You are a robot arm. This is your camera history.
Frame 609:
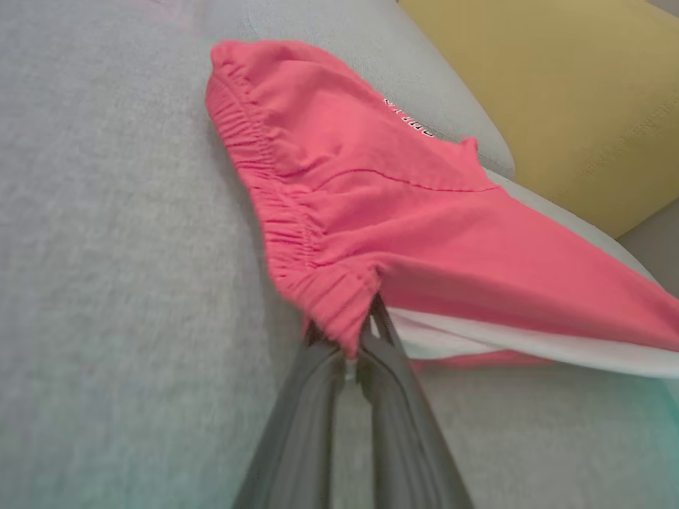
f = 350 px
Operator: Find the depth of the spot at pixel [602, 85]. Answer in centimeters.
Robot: 60.8
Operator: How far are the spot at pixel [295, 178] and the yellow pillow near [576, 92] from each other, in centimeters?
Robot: 73.7
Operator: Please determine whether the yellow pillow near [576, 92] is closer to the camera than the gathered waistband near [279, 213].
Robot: nope
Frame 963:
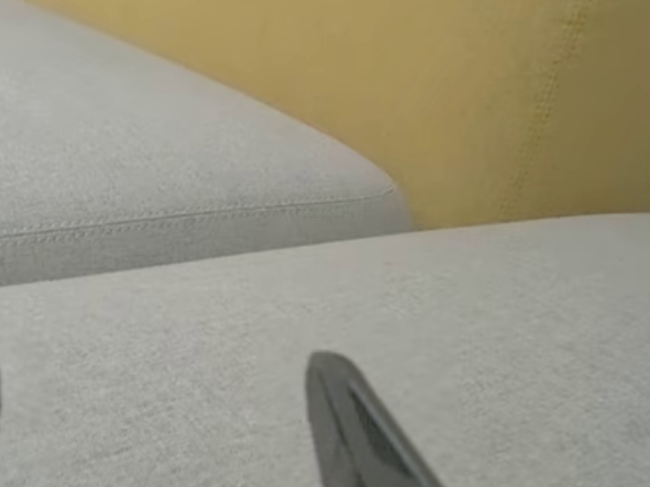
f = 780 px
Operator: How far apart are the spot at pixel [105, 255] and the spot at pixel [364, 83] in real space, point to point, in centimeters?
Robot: 40.0
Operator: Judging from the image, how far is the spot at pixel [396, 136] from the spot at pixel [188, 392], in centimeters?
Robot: 57.0
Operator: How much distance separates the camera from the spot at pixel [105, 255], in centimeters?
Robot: 49.1
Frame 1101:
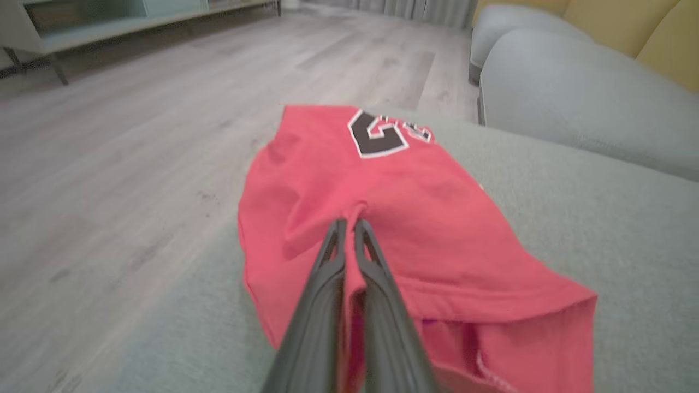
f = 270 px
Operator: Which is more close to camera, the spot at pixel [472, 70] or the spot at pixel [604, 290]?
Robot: spot at pixel [604, 290]
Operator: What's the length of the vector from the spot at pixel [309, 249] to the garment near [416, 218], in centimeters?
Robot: 6.5
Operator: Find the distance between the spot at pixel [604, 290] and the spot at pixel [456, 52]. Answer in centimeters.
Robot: 245.8
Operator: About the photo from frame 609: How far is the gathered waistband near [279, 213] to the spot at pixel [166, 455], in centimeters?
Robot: 9.0
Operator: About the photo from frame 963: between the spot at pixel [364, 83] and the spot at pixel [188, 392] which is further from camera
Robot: spot at pixel [364, 83]
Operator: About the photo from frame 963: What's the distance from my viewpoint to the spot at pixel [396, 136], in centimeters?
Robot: 78.4
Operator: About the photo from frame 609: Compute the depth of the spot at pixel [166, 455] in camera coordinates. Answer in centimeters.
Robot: 8.5
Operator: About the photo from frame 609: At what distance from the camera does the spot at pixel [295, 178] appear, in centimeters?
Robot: 16.0
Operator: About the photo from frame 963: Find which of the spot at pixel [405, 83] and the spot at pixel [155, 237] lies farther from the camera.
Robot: spot at pixel [405, 83]
